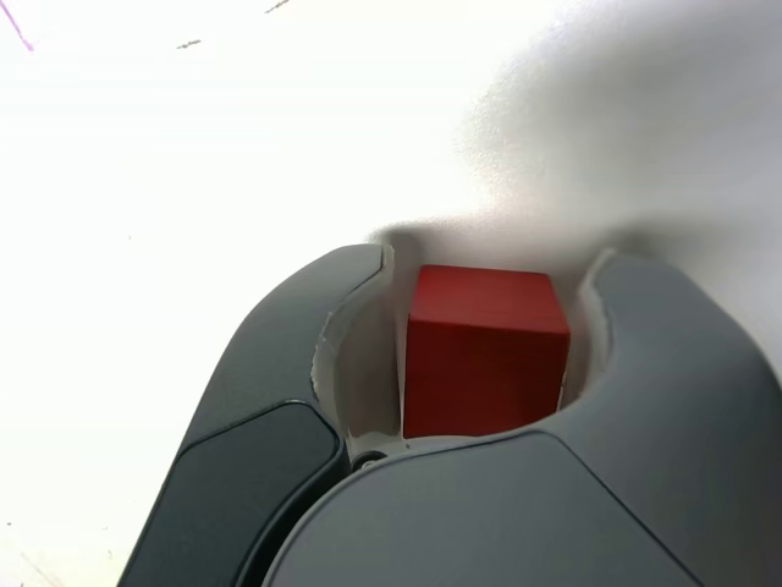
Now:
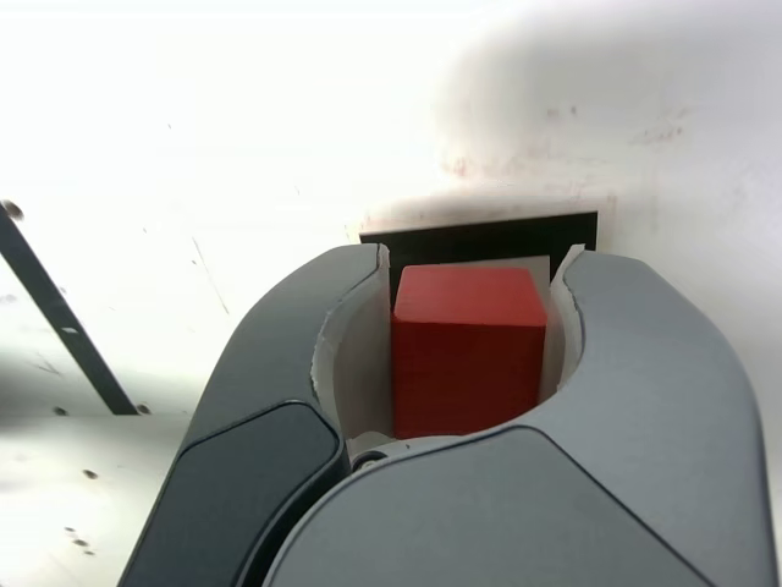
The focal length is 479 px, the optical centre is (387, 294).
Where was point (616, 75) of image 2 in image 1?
hidden
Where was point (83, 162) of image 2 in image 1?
out of view
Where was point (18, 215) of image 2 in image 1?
out of view
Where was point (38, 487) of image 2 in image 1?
out of view
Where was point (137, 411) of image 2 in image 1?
out of view
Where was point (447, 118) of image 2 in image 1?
hidden
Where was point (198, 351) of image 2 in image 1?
out of view
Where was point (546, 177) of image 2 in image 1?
hidden
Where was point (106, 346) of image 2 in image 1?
out of view
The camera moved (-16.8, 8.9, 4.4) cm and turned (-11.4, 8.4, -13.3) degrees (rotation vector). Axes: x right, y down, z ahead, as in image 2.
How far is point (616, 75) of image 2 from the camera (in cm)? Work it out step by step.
Same point in image 1: hidden, so can't triangulate
Depth by eye ≈ 15.9 cm
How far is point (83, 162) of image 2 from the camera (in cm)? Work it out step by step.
Same point in image 1: out of view, so can't triangulate
Depth by eye ≈ 20.7 cm
